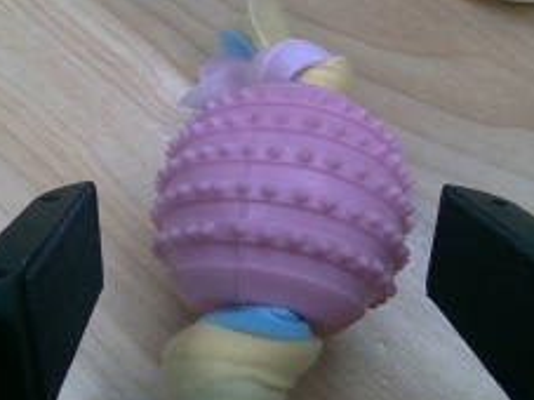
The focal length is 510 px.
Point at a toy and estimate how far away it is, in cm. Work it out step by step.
Location: (283, 208)
Opposite edges: (156, 224), (362, 309)
Size in pixels = √((362 - 156)² + (309 - 224)²) = 223 px
Physical size ≈ 3.9 cm
Distance from the camera = focal length · physical size / size in pixels = 510 · 3.9 / 223 = 8.9 cm
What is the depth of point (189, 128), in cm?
8.8
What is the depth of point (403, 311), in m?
0.137
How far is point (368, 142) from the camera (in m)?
0.082
